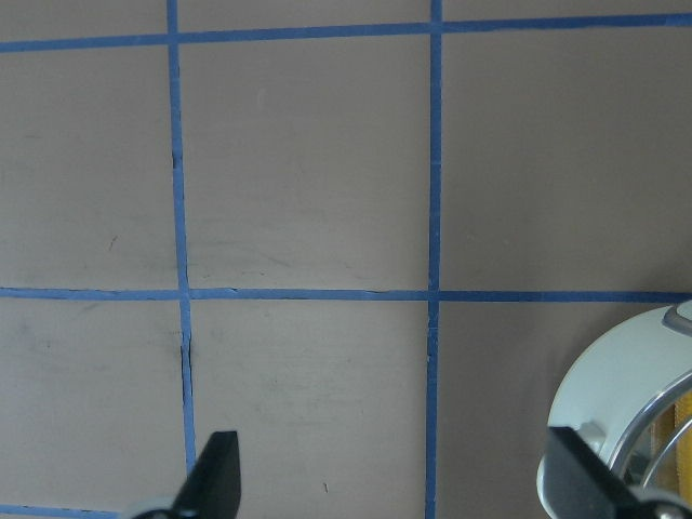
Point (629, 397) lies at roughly 34.0 centimeters from the camera.
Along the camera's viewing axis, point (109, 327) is 49.6 centimeters out.
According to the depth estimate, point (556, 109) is 43.4 centimeters from the camera.
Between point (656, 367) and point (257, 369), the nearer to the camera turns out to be point (656, 367).
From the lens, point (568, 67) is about 42.9 centimeters away.
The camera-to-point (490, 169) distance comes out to 44.5 centimeters.
